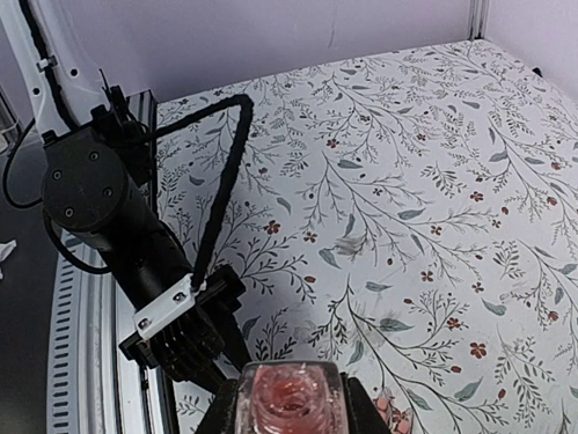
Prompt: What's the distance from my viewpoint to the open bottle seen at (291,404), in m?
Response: 0.071 metres

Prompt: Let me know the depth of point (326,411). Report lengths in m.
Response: 0.070 metres

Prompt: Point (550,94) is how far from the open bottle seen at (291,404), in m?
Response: 0.733 metres

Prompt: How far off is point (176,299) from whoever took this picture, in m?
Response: 0.209 metres

